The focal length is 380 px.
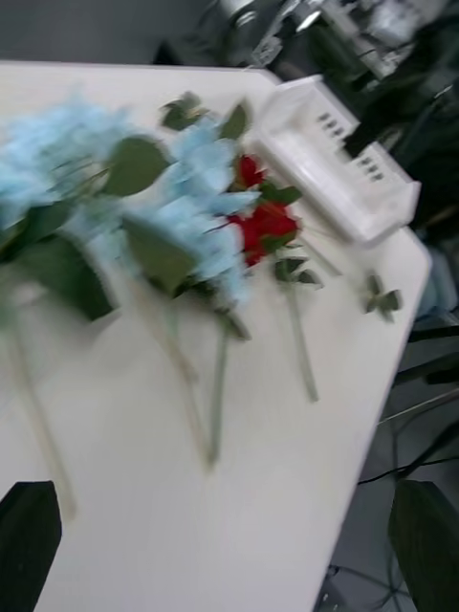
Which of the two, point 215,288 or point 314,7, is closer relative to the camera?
point 215,288

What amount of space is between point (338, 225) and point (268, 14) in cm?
171.5

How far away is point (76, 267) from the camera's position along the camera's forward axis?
1.121 ft

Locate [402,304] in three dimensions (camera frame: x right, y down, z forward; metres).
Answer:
(0.376, -0.004, 0.806)

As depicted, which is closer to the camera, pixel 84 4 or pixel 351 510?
pixel 351 510

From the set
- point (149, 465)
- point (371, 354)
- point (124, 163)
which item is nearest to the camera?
point (149, 465)

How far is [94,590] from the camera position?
0.278m

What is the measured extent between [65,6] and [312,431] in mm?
2735

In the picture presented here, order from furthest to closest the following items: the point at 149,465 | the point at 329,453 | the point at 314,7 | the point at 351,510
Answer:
1. the point at 314,7
2. the point at 351,510
3. the point at 329,453
4. the point at 149,465

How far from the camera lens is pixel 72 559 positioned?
0.280m

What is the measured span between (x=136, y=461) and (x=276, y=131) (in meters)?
0.792

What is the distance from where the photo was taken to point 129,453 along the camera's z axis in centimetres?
34.1

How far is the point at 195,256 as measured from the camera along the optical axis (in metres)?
0.396

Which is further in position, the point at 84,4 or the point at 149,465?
the point at 84,4

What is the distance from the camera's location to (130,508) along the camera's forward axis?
1.047ft

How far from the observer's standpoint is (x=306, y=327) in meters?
0.580

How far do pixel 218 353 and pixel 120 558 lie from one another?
0.751 feet

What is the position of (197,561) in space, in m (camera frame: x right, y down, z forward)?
(-0.026, 0.226, 0.328)

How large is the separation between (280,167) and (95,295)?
58.3 cm

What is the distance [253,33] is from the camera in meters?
1.945

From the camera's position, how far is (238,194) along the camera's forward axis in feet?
1.565

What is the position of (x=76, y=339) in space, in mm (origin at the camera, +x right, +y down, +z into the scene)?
(-147, 33, 367)

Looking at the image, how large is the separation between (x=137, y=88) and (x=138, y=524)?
661mm
